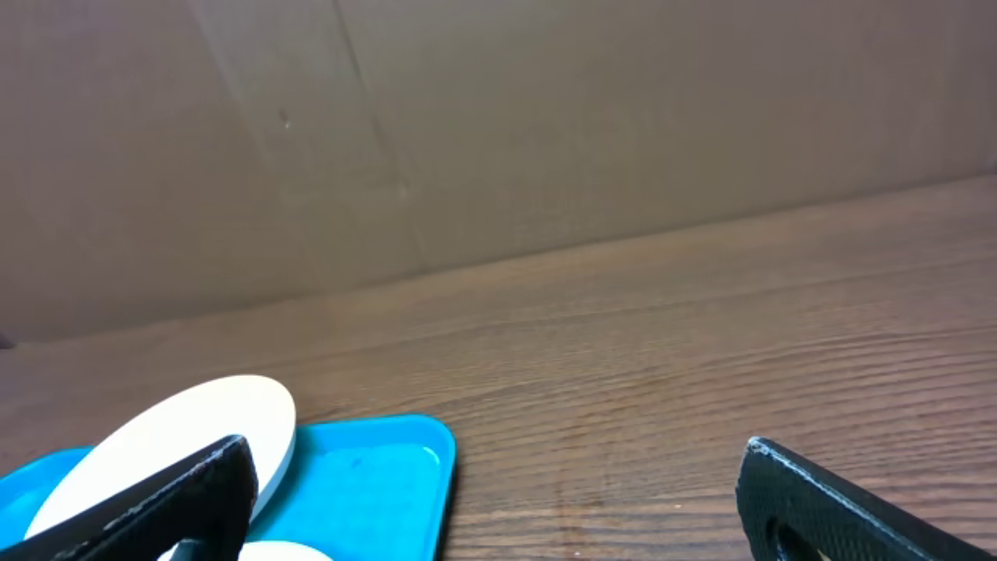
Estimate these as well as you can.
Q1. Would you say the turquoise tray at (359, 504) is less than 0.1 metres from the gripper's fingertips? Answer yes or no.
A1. No

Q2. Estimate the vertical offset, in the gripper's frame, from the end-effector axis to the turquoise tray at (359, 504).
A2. 0.200 metres down

